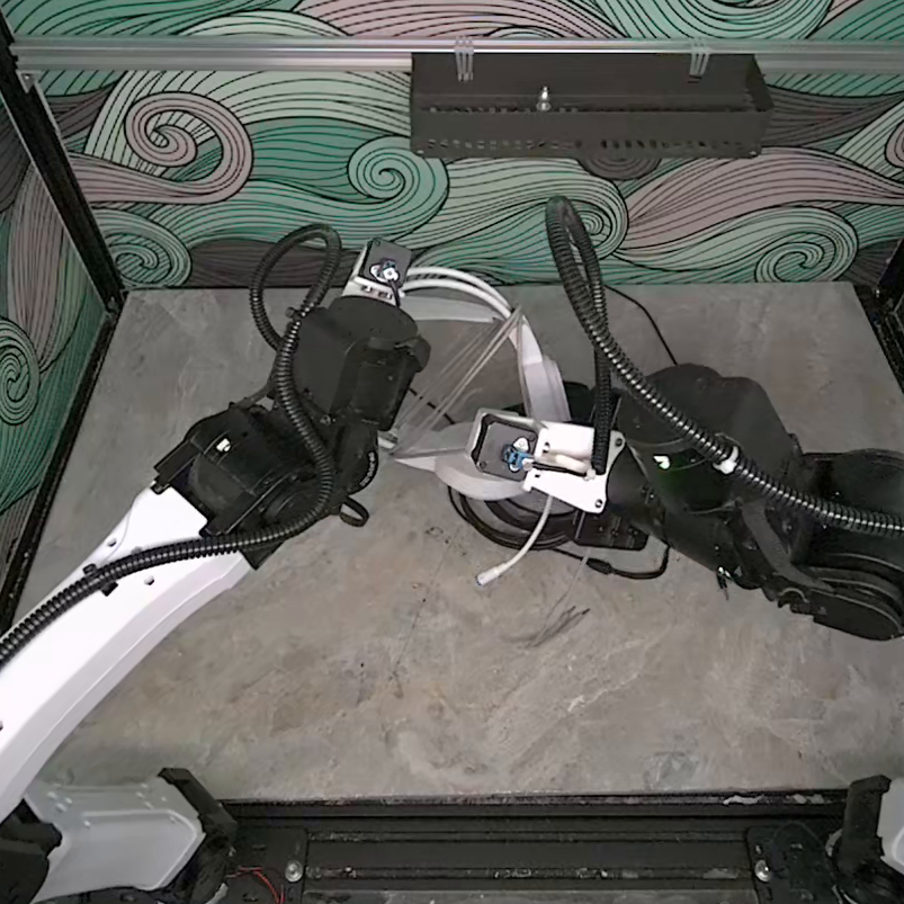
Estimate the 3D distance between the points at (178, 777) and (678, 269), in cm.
96.3
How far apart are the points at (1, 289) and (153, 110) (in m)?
0.294
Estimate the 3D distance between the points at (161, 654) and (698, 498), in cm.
70.1
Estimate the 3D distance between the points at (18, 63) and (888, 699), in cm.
121.1
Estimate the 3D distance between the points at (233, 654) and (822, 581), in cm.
68.8
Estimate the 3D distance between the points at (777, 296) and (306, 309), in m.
0.956
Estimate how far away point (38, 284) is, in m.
1.090
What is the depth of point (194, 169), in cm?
112.7
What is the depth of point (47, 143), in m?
1.065
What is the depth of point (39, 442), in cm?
108.1
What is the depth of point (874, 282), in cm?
129.0
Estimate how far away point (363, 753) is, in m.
0.821
